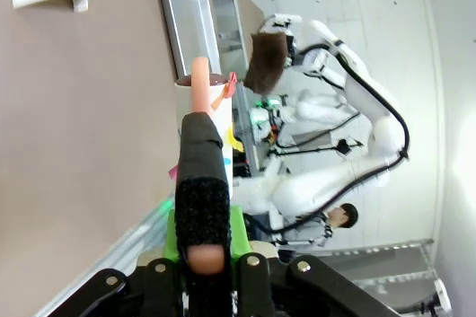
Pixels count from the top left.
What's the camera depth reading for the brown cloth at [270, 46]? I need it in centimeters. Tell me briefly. It's about 75.0 cm away.
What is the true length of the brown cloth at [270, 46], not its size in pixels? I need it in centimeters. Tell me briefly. close to 15.5 cm
